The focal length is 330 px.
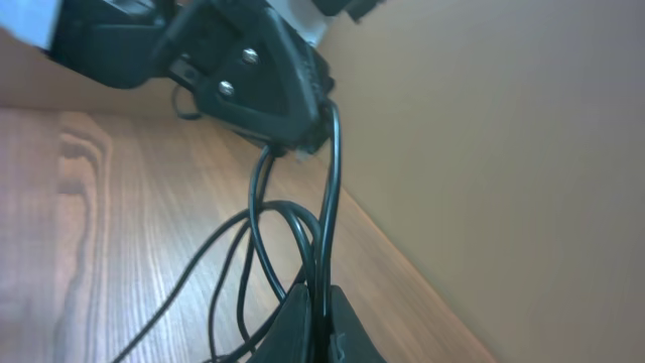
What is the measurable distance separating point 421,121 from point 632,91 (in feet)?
1.143

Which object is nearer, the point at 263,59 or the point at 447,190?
the point at 263,59

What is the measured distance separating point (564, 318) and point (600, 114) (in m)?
0.330

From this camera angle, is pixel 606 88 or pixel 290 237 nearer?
pixel 606 88

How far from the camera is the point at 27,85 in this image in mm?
735

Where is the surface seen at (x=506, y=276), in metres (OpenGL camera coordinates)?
(0.349, -0.179, -0.605)

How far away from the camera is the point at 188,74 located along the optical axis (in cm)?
18.7

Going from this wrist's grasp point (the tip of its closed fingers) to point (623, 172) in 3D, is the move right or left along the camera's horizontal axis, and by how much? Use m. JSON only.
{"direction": "right", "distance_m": 0.440}

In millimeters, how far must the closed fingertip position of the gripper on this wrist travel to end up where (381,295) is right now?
605

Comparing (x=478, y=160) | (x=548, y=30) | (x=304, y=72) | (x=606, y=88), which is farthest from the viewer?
(x=478, y=160)

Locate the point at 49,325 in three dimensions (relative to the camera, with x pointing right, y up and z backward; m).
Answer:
(-0.346, -0.185, -0.415)

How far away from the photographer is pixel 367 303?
626mm

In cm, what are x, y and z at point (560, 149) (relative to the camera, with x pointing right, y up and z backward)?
(39.3, 5.0, -52.6)

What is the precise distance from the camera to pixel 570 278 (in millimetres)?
525

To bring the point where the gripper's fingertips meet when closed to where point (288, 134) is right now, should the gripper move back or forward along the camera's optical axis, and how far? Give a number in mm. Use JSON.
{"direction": "forward", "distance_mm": 53}

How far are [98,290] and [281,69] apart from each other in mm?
486

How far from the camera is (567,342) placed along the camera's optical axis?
20.99 inches

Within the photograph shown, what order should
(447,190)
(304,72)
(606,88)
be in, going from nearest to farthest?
1. (304,72)
2. (606,88)
3. (447,190)

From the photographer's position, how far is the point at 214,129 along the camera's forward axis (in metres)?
0.976

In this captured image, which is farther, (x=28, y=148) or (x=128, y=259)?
(x=28, y=148)

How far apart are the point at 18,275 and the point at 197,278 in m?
0.236

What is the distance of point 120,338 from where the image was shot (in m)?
0.429

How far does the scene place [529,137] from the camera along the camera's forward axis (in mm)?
561

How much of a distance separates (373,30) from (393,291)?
2.071 ft

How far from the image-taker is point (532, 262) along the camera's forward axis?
568 mm

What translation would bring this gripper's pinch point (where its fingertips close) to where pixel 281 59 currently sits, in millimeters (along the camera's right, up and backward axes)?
(-18, 93, -61)

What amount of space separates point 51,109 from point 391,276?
895 mm
